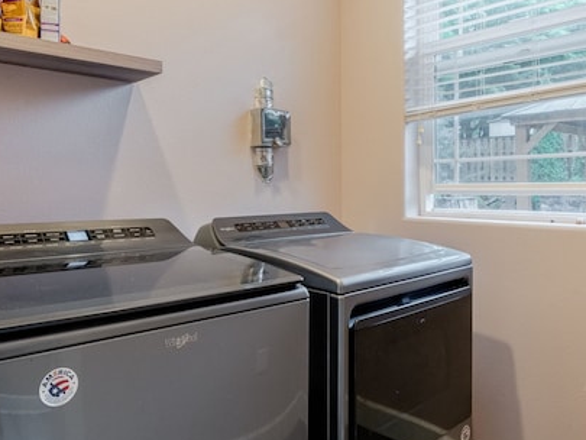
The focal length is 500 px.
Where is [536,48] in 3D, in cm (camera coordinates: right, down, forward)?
(87, -62, 177)

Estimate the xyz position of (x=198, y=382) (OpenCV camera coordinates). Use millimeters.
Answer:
(-181, 312, 963)

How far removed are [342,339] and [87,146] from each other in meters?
0.98

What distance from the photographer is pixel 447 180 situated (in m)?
2.09

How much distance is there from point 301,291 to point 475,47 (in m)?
1.35

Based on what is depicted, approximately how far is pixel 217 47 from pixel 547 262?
1.41 metres

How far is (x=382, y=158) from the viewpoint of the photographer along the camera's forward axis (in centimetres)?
220

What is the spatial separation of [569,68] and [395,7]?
0.77m

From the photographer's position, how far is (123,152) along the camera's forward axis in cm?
162

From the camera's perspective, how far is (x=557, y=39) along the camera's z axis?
172 centimetres

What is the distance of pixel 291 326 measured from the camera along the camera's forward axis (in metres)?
1.13

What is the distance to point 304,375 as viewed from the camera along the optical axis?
3.83ft

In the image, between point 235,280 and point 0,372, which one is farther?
point 235,280

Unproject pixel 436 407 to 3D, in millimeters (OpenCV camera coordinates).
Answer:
(427, 558, 1510)

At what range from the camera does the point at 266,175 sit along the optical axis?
6.59 feet

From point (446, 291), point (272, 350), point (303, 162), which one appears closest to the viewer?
point (272, 350)

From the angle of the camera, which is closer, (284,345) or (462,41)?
(284,345)

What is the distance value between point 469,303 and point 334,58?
1306 mm

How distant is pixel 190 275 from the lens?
112cm

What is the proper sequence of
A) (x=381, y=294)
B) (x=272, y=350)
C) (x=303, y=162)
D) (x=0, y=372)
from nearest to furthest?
(x=0, y=372) < (x=272, y=350) < (x=381, y=294) < (x=303, y=162)

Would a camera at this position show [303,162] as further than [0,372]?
Yes

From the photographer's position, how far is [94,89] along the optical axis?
1543mm

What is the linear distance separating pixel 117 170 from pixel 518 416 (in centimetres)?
166
